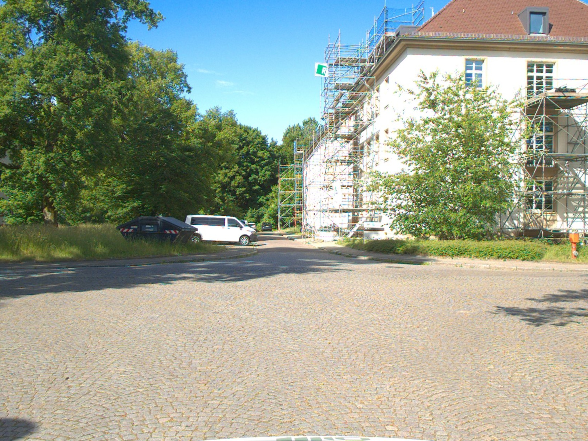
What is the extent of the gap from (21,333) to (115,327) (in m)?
1.26

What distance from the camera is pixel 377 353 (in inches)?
284

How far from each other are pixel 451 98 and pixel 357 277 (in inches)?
674

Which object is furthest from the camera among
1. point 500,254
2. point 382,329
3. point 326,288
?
point 500,254

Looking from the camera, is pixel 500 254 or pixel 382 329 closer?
pixel 382 329

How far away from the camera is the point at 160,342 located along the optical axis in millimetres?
7626

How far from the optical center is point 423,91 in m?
30.9

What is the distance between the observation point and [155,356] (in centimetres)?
674

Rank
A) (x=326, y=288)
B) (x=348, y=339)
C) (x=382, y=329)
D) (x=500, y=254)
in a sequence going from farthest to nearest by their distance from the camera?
(x=500, y=254) > (x=326, y=288) > (x=382, y=329) > (x=348, y=339)

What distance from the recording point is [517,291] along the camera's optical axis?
14.8 meters

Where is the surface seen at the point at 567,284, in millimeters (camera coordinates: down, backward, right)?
(1642, -15976, 7343)

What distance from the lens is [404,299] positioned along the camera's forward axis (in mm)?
12232

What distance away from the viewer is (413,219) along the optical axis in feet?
97.4

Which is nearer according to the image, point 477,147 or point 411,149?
point 477,147

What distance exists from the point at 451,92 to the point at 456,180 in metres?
5.21

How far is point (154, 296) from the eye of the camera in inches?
485

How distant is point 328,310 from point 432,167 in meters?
20.7

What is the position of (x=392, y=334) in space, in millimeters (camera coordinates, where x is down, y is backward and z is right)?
(1530, -8367, 1386)

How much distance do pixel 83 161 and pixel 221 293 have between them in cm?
3159

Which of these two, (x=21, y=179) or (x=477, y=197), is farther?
(x=21, y=179)

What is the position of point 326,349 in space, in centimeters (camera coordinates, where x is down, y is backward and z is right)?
(153, -741, 40)

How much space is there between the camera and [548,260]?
2447 centimetres

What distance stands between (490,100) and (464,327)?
2475cm
